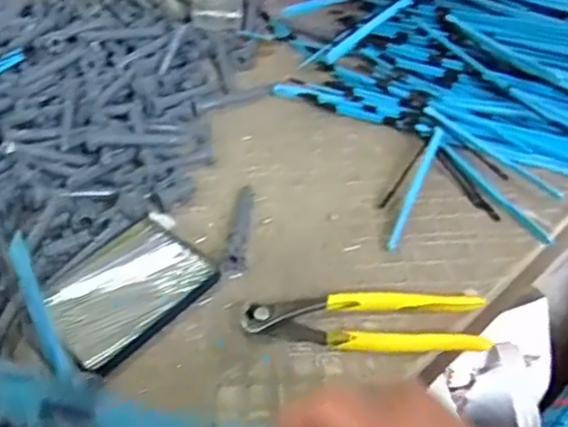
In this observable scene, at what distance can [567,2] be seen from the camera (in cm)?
60.4

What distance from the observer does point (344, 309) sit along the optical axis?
0.479m

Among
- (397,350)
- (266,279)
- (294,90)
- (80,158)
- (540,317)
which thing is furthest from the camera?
(540,317)

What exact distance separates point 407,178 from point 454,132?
0.060 meters

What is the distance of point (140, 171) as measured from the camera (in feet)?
1.923

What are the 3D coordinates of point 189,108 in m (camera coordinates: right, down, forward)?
(-0.096, -0.106, 0.673)

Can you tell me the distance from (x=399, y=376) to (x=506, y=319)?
1.337 ft

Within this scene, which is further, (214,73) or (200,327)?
(214,73)

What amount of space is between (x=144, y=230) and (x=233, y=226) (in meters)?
0.075

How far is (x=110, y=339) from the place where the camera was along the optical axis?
47.4 centimetres

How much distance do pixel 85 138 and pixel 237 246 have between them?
19.0 cm

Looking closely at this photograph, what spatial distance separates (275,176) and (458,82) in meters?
0.193

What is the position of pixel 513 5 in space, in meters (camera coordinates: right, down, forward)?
(0.208, -0.189, 0.628)

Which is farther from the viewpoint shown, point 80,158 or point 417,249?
point 80,158

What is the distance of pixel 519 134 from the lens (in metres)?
0.584

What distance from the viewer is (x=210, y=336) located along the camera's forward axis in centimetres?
47.7

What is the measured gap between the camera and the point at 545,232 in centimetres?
51.9

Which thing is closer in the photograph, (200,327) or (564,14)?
(200,327)

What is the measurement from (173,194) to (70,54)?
0.228 metres

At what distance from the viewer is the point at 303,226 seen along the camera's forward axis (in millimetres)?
554

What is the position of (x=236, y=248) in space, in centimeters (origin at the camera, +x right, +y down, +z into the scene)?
(-3.8, 2.8, 52.1)

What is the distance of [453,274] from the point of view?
50.5 centimetres

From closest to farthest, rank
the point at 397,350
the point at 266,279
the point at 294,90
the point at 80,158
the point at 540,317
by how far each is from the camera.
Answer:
the point at 397,350
the point at 266,279
the point at 80,158
the point at 294,90
the point at 540,317
